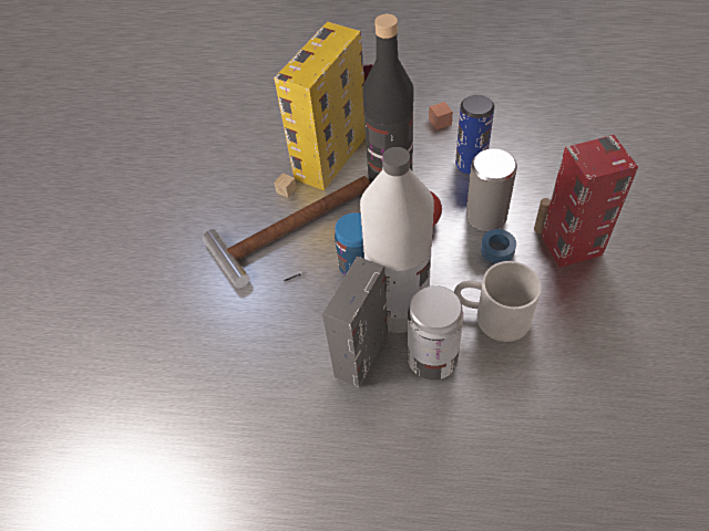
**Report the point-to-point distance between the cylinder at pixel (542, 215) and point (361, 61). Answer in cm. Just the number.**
37.5

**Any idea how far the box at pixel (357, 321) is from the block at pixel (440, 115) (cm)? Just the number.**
52.6

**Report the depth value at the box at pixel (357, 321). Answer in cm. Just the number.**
79.4

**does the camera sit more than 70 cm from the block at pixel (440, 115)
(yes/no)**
yes

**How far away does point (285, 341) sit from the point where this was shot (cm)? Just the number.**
96.3

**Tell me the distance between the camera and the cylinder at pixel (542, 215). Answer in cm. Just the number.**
101.2

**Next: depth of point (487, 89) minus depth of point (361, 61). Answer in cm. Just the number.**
18.7

